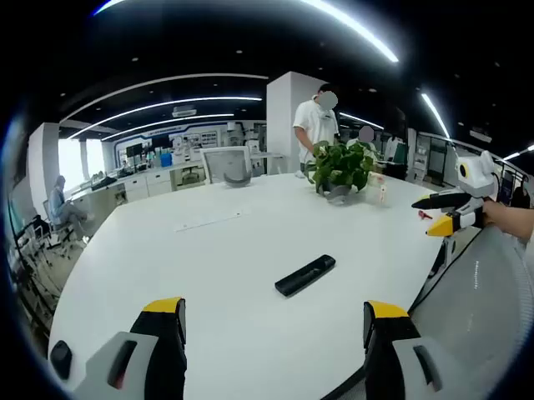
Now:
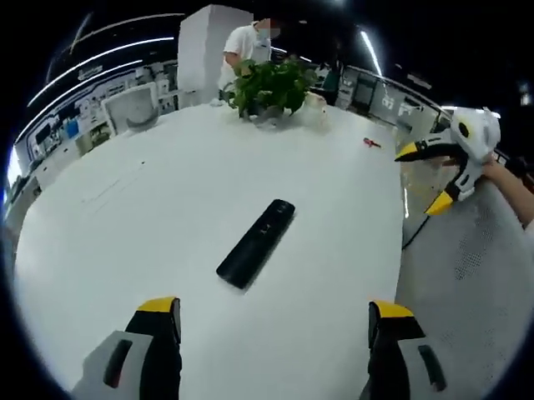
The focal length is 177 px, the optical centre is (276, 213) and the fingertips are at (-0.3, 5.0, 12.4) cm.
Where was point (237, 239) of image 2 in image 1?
[292, 273]
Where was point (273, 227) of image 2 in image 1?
[316, 270]
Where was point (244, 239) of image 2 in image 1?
[295, 273]
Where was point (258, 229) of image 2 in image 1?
[306, 269]
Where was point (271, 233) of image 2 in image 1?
[313, 274]
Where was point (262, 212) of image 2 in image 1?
[313, 260]
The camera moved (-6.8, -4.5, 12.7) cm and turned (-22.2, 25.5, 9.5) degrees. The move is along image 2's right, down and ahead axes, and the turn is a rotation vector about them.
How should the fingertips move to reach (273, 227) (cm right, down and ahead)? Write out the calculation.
Same point in image 1: (316, 270)
Lens distortion: too large to triangulate
Depth: about 23.5 cm
Right of the camera = (x - centre x) * depth / focal length = (273 - 276) * 23.5 / 177 = -0.4 cm
Down from the camera = (y - centre y) * depth / focal length = (227 - 213) * 23.5 / 177 = 1.9 cm
Offset = (right, down, depth) - fingertips = (-0.4, 1.9, 23.5) - (-0.3, 5.0, 12.4) = (-0.1, -3.1, 11.1) cm
Between the fingers? no
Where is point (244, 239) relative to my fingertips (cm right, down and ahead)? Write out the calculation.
Same point in image 1: (295, 273)
Lens distortion: too large to triangulate
Depth: about 21.8 cm
Right of the camera: about -4.1 cm
Down from the camera: about 3.3 cm
Offset = (right, down, depth) - fingertips = (-4.1, 3.3, 21.8) - (-0.3, 5.0, 12.4) = (-3.8, -1.7, 9.4) cm
Between the fingers? no
